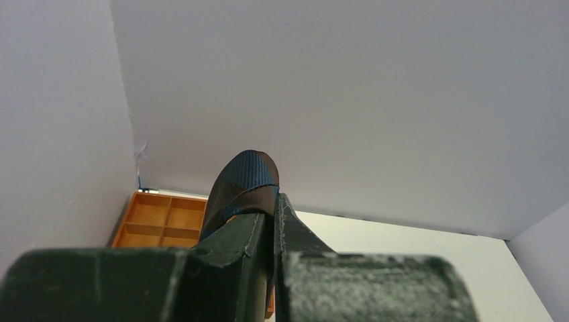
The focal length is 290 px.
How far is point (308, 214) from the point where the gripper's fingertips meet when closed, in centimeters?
71.1

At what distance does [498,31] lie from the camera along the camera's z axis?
497 millimetres

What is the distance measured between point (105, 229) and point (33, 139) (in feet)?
0.991

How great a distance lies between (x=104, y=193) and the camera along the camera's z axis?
0.558 meters

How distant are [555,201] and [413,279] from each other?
3.692ft

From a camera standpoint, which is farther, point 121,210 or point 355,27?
point 121,210

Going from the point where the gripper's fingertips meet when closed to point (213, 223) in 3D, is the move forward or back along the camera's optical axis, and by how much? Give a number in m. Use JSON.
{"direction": "back", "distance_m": 0.026}

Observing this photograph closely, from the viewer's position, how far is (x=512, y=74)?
55.4 centimetres

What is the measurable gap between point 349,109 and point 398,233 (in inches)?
18.34

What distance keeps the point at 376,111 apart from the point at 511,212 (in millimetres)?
615

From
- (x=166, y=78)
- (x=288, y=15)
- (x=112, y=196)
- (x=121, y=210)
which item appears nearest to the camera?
(x=288, y=15)

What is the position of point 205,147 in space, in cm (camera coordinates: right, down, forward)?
(-18.2, -4.1, 68.7)

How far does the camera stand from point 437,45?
1.688 feet

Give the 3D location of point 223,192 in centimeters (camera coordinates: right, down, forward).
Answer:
(-2.6, 1.2, 12.8)

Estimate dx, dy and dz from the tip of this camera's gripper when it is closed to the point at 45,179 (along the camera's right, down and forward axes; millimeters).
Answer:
(-305, 2, 226)

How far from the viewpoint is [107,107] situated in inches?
20.27

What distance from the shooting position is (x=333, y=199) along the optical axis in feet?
2.697

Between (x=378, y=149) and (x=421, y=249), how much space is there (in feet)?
1.216

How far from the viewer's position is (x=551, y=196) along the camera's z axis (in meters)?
0.817

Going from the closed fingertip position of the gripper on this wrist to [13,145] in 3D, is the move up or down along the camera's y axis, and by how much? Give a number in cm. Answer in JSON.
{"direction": "up", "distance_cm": 3.8}

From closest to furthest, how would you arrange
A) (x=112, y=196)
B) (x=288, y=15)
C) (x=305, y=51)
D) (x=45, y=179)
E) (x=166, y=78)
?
(x=45, y=179), (x=288, y=15), (x=305, y=51), (x=166, y=78), (x=112, y=196)

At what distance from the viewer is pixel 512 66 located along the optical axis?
21.35 inches

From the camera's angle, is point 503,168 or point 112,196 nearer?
point 112,196

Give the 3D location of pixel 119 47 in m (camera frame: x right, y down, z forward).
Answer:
(-0.291, -0.208, 0.513)

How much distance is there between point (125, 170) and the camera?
2.136 ft

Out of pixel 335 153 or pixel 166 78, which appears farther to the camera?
pixel 335 153

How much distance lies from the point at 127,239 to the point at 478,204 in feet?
3.109
